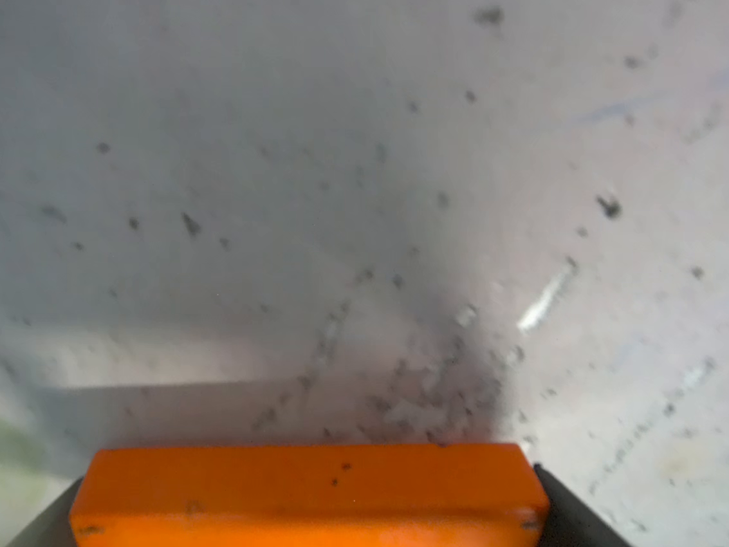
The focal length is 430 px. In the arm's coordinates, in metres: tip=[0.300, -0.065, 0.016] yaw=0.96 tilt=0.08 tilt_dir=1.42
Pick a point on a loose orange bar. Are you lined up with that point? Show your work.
Loose orange bar: at (307, 521)
Spot straight below the gripper: (311, 479)
Gap right in the picture ≈ -0.002 m
Gap up in the picture ≈ 0.011 m (as if seen from straight overhead; perspective puts the point's pixel below the landing spot)
Picture right, in the arm's axes = (cos(yaw), sin(yaw)) = (cos(0.96), sin(0.96)) = (0.574, 0.819)
Picture up, in the arm's axes = (-sin(yaw), cos(yaw)) = (-0.819, 0.574)
Move = gap right × picture right + gap up × picture up = -0.002 × (0.574, 0.819) + 0.011 × (-0.819, 0.574) = (-0.010, 0.005) m
New position = tip + move = (0.300, -0.065) + (-0.010, 0.005) = (0.290, -0.060) m
Distance to move = √((-0.010)² + 0.005²) = 0.011 m
Lined up (within 0.02 m)? 0.011 < 0.02, so yes
